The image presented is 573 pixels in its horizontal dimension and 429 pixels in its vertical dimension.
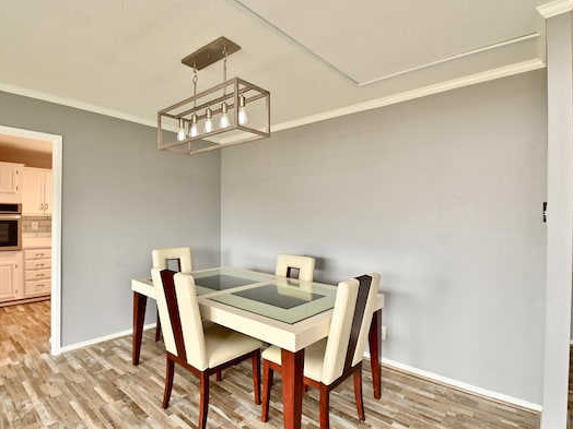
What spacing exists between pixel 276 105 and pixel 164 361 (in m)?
2.70

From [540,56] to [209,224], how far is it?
12.2 ft

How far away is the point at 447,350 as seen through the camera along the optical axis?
270 cm

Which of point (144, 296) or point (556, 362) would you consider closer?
point (556, 362)

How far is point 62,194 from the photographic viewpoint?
3009 mm

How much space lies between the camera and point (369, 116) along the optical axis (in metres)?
3.14

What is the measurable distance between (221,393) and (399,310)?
166cm

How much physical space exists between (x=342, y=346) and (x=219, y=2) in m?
2.00

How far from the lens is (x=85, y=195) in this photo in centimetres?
318

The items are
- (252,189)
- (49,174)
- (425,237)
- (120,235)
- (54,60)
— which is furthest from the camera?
(49,174)

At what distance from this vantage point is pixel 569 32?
1705 mm

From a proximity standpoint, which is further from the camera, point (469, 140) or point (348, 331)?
point (469, 140)

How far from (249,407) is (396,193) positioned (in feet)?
6.94

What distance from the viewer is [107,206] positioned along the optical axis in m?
3.35

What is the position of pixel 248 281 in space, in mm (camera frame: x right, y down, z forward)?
(-353, 613, 2948)

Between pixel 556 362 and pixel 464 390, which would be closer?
pixel 556 362

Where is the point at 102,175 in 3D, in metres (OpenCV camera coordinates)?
(-1.97, -0.42, 3.30)

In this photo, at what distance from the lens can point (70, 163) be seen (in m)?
3.07

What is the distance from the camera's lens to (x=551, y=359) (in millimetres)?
1700

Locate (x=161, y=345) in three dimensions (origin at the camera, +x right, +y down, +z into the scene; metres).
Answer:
(-1.32, 1.37, 3.31)

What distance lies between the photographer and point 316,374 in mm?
1891

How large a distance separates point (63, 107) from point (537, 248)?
422 cm

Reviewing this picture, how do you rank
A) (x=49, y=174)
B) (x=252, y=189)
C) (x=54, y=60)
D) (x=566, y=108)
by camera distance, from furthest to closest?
(x=49, y=174), (x=252, y=189), (x=54, y=60), (x=566, y=108)
